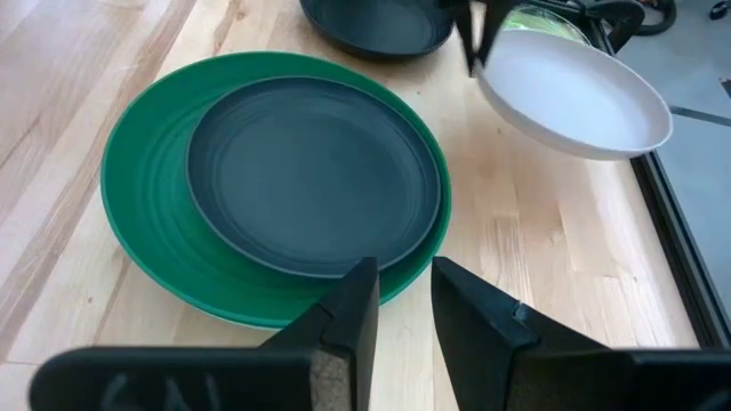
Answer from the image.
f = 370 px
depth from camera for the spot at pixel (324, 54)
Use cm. 42.5 centimeters
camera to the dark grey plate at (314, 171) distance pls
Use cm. 29.9 centimeters
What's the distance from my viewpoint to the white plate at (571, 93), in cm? 37.1 centimeters
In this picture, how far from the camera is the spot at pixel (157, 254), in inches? 8.8 inches
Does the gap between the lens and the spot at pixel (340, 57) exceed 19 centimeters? yes
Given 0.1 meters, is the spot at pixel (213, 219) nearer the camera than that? no
